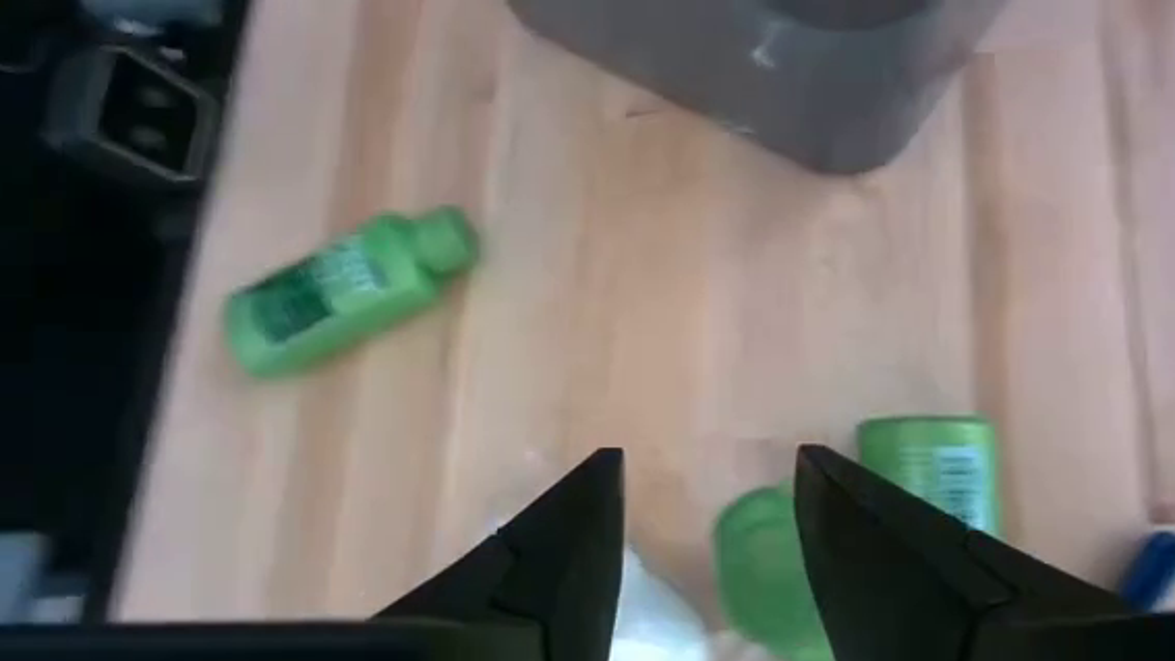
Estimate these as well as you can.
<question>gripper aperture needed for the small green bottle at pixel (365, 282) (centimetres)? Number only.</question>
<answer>3.5</answer>
